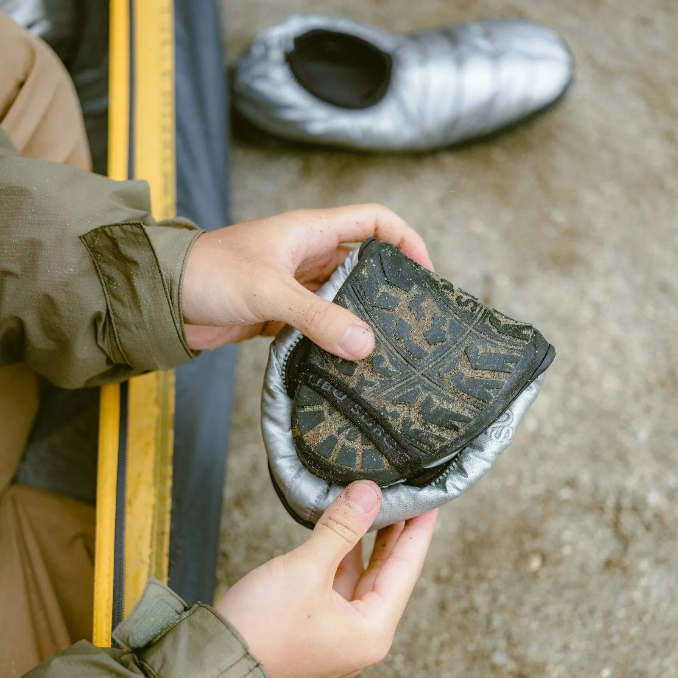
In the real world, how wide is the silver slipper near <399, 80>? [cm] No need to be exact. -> ~9 cm
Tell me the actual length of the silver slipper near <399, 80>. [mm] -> ~270 mm
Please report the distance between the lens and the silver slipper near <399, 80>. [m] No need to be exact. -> ~0.75 m
